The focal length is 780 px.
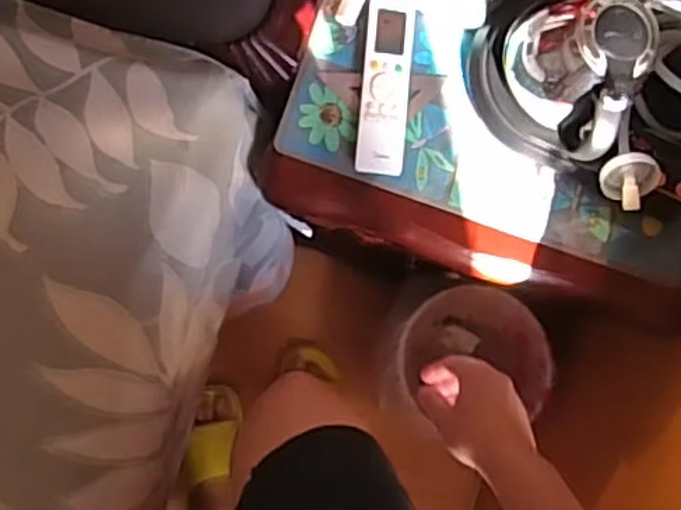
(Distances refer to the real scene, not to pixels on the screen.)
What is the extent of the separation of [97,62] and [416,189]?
1.165 feet

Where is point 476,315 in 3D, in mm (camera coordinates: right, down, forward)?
(213, 92, 1235)

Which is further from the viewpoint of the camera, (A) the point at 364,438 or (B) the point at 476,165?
(B) the point at 476,165

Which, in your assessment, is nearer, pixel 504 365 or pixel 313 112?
pixel 313 112

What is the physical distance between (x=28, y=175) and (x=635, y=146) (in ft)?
2.06

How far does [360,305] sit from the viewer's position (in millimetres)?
1327

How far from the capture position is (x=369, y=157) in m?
0.80

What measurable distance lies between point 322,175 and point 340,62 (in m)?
0.12

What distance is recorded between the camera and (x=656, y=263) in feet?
2.86

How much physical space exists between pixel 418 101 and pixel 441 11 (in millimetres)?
100

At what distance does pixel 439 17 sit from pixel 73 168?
0.41 metres

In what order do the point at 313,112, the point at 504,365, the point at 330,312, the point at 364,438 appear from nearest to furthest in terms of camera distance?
1. the point at 364,438
2. the point at 313,112
3. the point at 504,365
4. the point at 330,312

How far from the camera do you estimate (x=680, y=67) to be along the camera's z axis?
76.9 centimetres

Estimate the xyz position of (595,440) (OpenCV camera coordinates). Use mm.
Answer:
(351, 254, 1100)

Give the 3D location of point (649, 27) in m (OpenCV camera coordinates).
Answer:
(0.285, -0.210, 0.702)

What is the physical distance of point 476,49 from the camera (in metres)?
0.83

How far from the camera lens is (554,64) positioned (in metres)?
0.77

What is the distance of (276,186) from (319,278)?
1.661 feet

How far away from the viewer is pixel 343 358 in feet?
4.33

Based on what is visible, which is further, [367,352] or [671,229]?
[367,352]

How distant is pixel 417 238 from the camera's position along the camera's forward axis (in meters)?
0.86

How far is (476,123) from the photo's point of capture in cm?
84.9

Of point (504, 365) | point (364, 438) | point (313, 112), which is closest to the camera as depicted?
point (364, 438)
